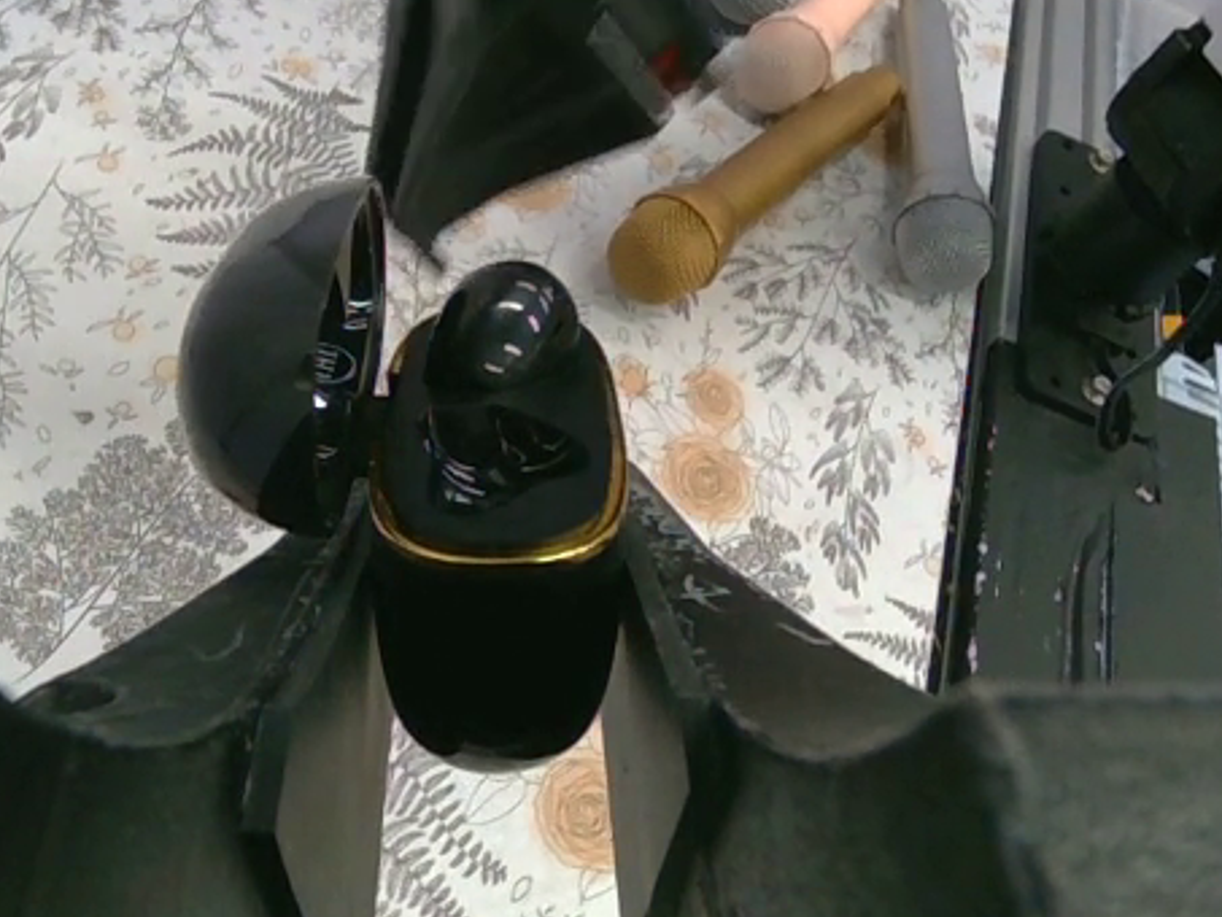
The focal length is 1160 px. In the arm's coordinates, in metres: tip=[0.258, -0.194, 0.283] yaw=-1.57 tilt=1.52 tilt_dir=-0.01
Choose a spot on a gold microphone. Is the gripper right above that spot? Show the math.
Gold microphone: at (686, 225)
Going straight down, the gripper lands at: (495, 484)
Offset right in the picture ~ 0.129 m
Offset up in the picture ~ 0.267 m
Picture right, in the arm's axes = (cos(yaw), sin(yaw)) = (cos(-1.57), sin(-1.57)) = (0.001, -1.000)
Picture up, in the arm's axes = (-sin(yaw), cos(yaw)) = (1.000, 0.001)
Move = offset right * picture right + offset up * picture up = 0.129 * (0.001, -1.000) + 0.267 * (1.000, 0.001) = (0.267, -0.129) m
New position = tip + move = (0.258, -0.194) + (0.267, -0.129) = (0.525, -0.323) m
Length of the move = sqrt(0.267**2 + (-0.129)**2) = 0.297 m
Lined up (within 0.02 m)? 0.297 >= 0.02, so no
